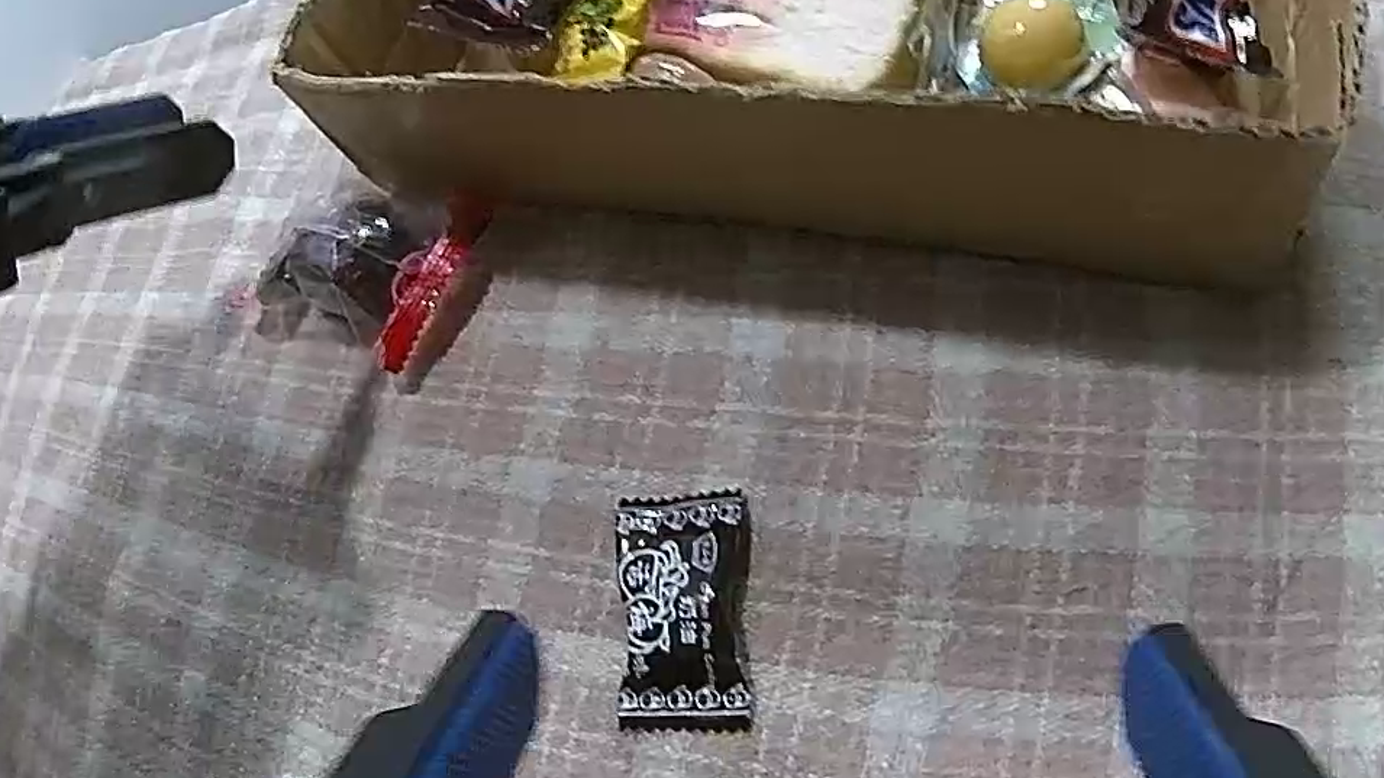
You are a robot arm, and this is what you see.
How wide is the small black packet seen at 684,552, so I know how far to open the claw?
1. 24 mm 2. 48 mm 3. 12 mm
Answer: 1
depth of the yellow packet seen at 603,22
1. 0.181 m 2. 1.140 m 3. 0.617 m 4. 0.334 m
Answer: 1
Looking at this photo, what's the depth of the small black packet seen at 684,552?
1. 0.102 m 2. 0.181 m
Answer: 2
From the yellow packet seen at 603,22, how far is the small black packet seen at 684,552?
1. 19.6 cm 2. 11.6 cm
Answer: 2
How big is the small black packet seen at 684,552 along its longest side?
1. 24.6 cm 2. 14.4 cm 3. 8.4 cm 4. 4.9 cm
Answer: 4
